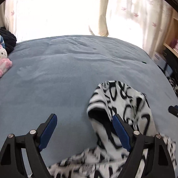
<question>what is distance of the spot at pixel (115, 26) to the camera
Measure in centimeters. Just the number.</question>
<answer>67.7</answer>
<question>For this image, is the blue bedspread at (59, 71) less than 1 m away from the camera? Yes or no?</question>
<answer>yes</answer>
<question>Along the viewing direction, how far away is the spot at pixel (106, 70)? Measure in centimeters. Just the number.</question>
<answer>42.9</answer>
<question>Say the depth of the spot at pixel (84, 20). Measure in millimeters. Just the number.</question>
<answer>607</answer>
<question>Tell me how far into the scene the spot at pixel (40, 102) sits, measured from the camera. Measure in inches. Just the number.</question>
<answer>11.2</answer>
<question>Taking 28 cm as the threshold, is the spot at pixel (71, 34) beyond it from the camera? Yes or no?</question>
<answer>yes</answer>
